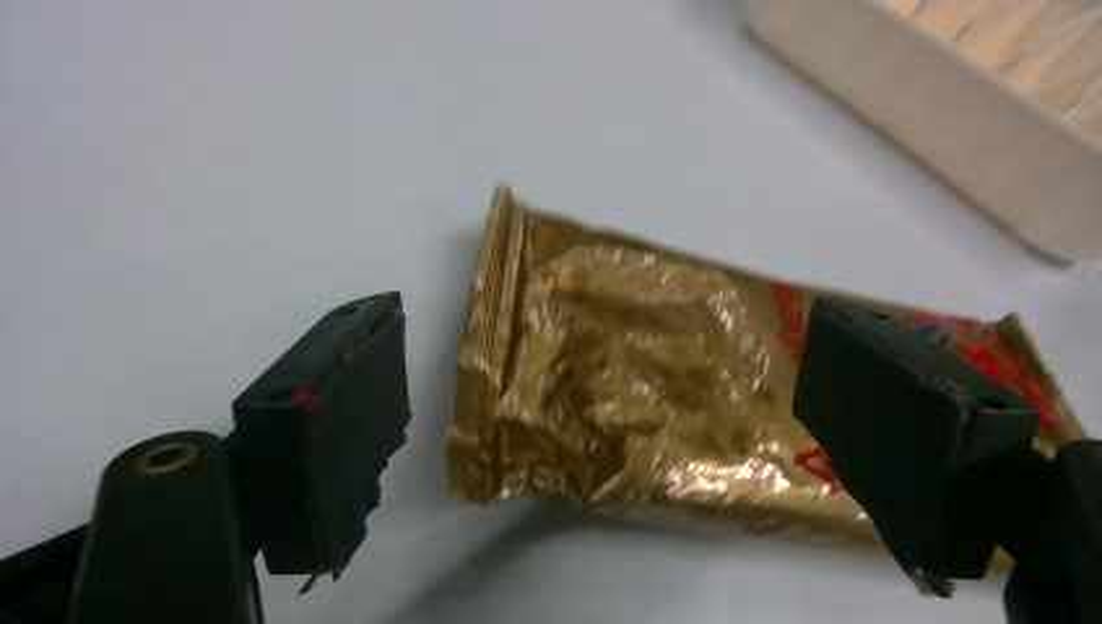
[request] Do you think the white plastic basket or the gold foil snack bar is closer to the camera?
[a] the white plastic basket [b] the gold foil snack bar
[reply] [b]
